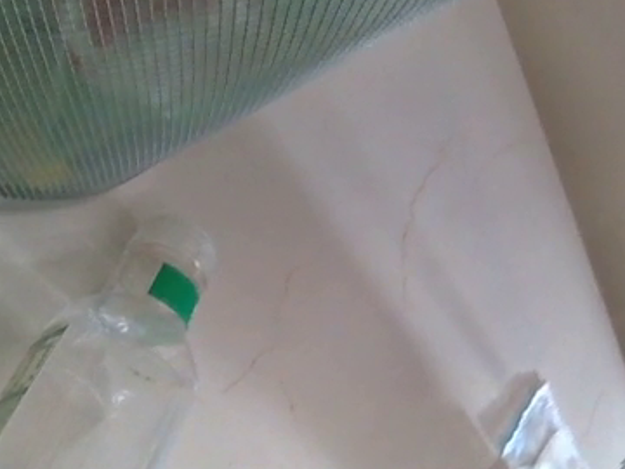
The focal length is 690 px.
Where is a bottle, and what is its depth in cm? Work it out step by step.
Position in the image: (113, 422)
Opposite edges: (28, 353), (171, 435)
Span in pixels = √((171 − 28)² + (435 − 353)²) = 165 px
Real span ≈ 6.2 cm
Depth = focal length × real span ÷ span in pixels = 690 × 6.2 ÷ 165 = 25.9 cm
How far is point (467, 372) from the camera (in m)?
0.500
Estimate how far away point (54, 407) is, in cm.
23.4
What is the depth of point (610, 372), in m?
0.670
